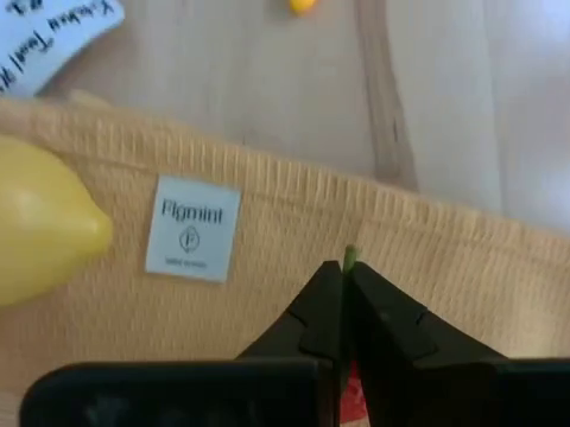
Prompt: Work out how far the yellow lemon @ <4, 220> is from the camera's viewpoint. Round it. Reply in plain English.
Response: Its depth is about 4 inches.

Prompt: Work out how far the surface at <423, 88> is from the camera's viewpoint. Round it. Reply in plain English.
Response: Its depth is about 6 inches.

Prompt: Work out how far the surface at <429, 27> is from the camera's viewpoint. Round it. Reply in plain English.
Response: Its depth is about 6 inches.

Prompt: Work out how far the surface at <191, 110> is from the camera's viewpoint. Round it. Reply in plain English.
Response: Its depth is about 5 inches.

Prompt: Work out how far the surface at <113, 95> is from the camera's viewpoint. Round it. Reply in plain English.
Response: Its depth is about 5 inches.

